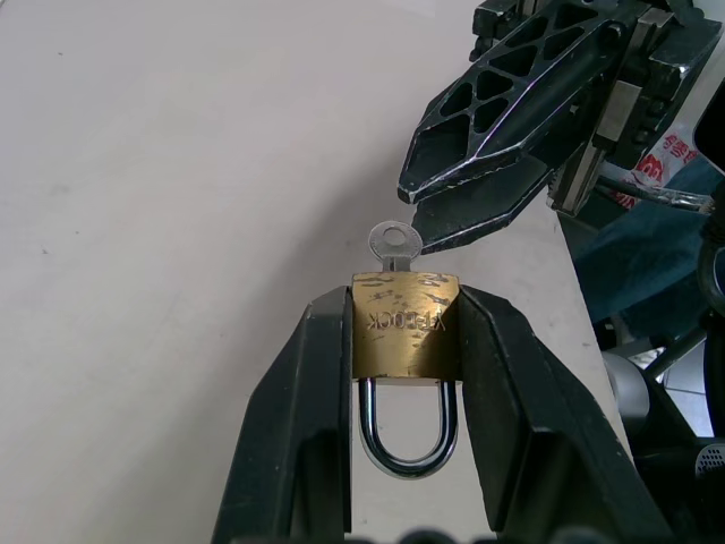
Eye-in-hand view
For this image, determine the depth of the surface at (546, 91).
About 11 cm.
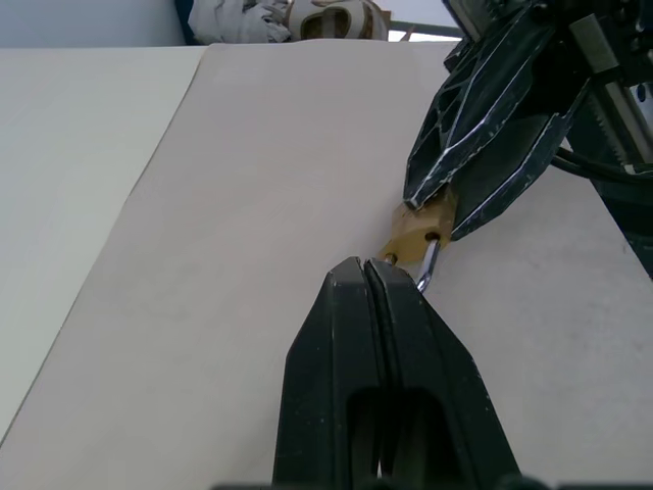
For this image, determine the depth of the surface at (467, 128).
About 10 cm.
